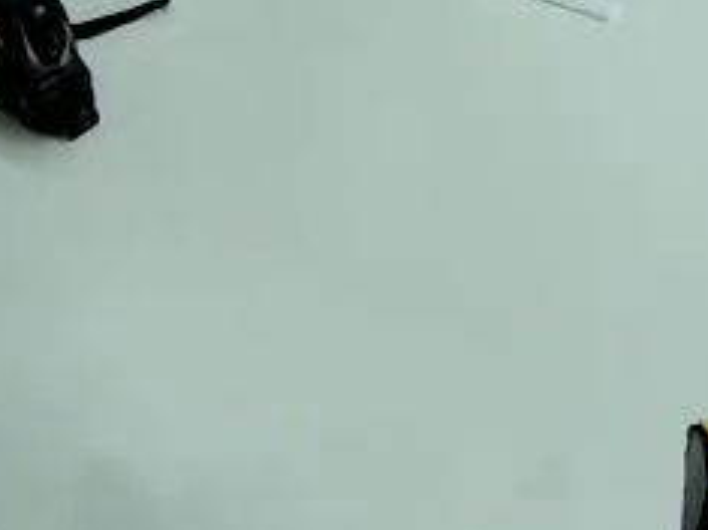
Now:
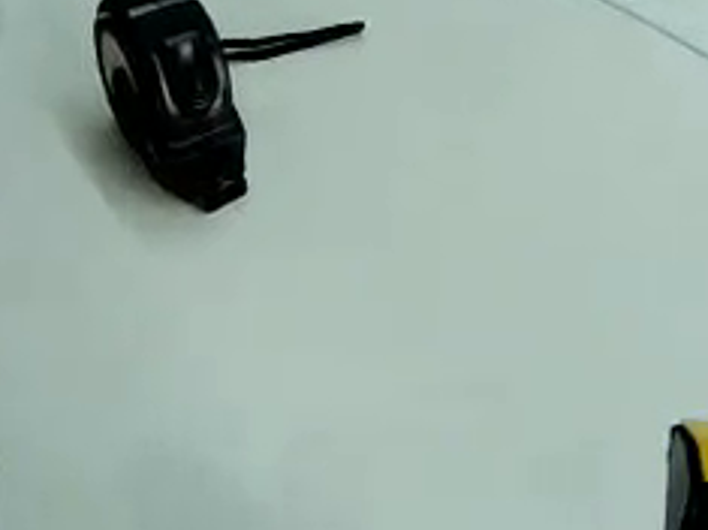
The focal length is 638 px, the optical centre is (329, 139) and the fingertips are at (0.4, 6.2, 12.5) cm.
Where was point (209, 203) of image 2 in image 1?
[72, 133]
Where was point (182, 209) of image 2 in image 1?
[49, 142]
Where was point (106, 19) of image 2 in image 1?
out of view
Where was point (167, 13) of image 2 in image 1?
out of view
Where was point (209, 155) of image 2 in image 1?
[66, 91]
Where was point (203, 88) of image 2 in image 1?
[57, 41]
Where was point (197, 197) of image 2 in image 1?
[61, 130]
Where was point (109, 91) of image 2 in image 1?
out of view
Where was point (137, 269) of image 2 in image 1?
[16, 198]
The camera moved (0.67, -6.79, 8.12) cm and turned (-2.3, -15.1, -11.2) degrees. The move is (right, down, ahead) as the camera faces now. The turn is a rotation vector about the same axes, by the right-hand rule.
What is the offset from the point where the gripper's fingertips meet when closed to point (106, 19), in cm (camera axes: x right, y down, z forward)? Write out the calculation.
In image 1: out of view, so can't triangulate
Estimated depth ≈ 28.3 cm
Right of the camera ≈ -10.5 cm
Down from the camera ≈ -5.6 cm
From the fingertips = (right, down, depth) - fingertips = (-10.5, -5.6, 28.3) - (0.4, 6.2, 12.5) = (-10.9, -11.8, 15.8) cm
Would the fingertips close on that exact spot? no
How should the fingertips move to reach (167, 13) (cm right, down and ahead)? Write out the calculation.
In image 1: out of view, so can't triangulate
Estimated depth ≈ 27.1 cm
Right of the camera ≈ -7.2 cm
Down from the camera ≈ -5.6 cm
From the fingertips = (right, down, depth) - fingertips = (-7.2, -5.6, 27.1) - (0.4, 6.2, 12.5) = (-7.6, -11.8, 14.6) cm
Would the fingertips close on that exact spot? no
